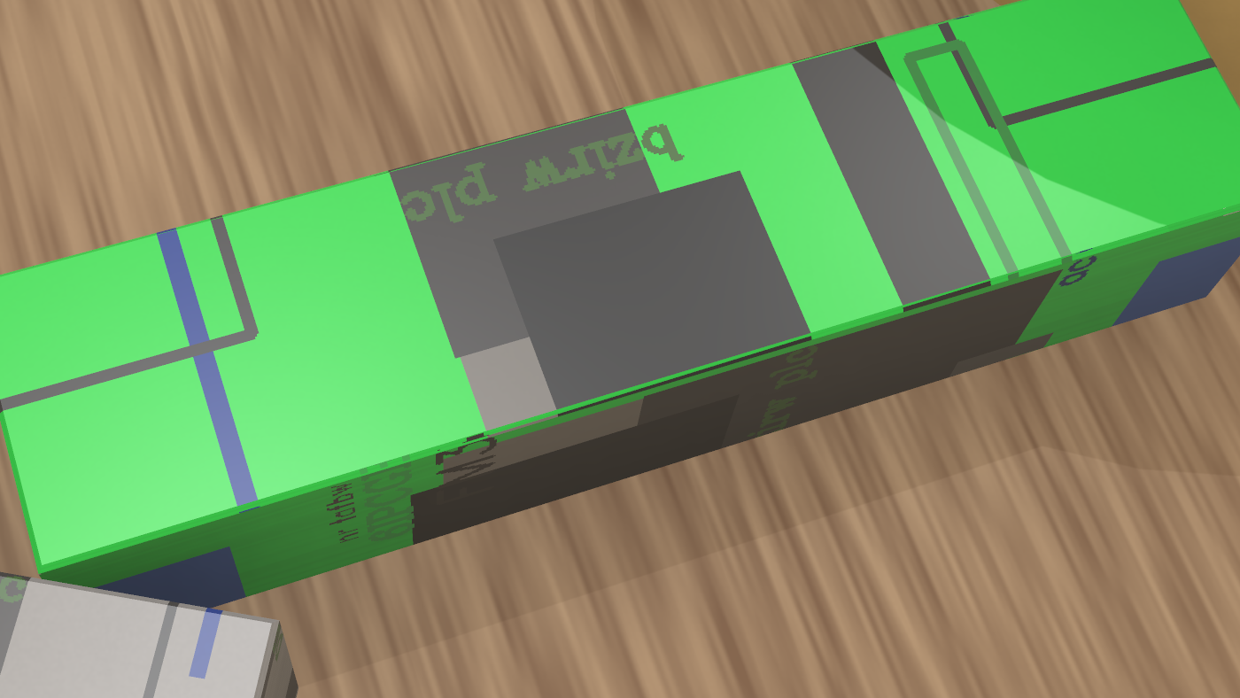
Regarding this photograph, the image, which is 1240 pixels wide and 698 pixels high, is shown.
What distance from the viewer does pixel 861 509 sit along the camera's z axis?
312mm

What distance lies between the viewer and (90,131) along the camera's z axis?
0.330m

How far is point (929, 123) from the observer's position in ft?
0.982

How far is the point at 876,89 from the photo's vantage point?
0.988 ft

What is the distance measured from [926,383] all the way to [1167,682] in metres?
0.062

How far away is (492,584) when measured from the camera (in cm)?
30.2

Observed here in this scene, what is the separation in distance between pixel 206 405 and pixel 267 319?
16 millimetres

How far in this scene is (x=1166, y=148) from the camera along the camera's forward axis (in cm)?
30.1

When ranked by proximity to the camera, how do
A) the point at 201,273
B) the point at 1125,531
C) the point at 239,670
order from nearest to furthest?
the point at 239,670
the point at 201,273
the point at 1125,531

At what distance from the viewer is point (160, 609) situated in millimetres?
257

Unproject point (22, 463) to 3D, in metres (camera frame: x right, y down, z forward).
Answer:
(-0.083, 0.016, 0.264)

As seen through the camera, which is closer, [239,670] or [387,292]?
[239,670]

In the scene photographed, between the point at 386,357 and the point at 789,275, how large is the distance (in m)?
0.061

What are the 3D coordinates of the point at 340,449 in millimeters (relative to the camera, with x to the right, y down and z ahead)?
(-39, 14, 269)

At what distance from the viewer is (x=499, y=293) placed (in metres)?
0.281

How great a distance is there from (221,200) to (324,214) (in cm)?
4.9

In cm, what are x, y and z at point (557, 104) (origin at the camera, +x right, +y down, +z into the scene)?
(-1.1, -4.3, 34.0)

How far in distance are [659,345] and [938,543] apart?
0.064m

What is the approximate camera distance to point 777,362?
0.286 meters

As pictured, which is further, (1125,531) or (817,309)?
(1125,531)

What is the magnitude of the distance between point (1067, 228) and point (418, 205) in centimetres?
9.9

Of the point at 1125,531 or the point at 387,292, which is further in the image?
the point at 1125,531

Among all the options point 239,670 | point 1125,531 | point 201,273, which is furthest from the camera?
point 1125,531
